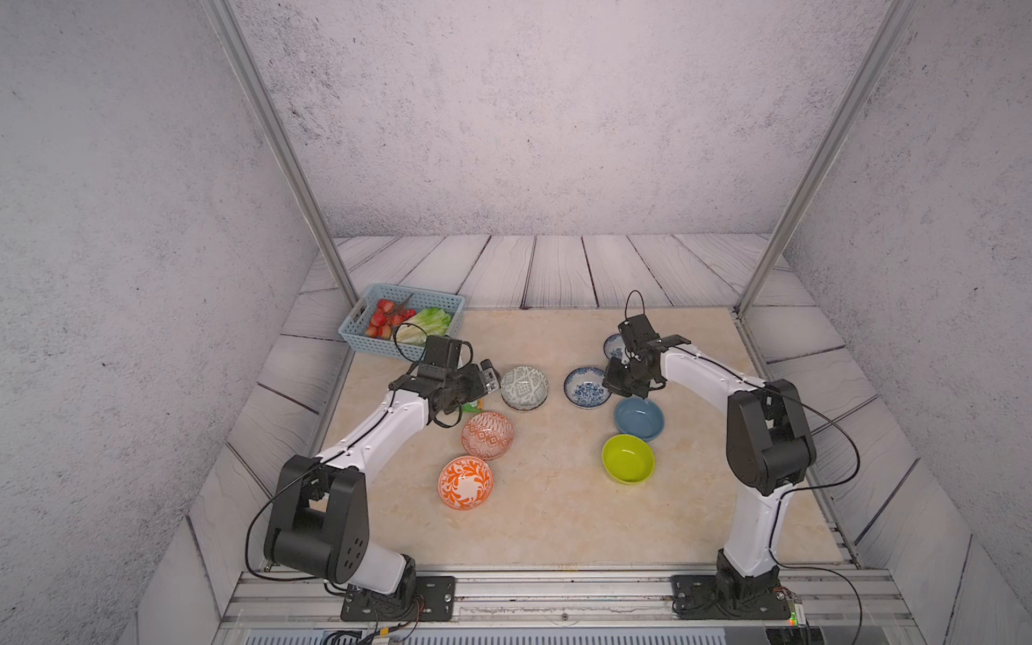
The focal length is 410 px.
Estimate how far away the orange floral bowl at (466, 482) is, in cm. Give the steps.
Actual size ≈ 11.0 cm
Opposite edges: (466, 455), (466, 510)
Size in the image = 510 − 455 = 55 px
Depth = focal length × actual size ÷ size in the image = 410 × 11.0 ÷ 55 = 82.0 cm
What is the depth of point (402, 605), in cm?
66.6
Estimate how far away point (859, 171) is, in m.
0.83
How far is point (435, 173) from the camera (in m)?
0.95
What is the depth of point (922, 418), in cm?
70.4
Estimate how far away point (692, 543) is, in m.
0.81
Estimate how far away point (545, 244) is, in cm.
109.9
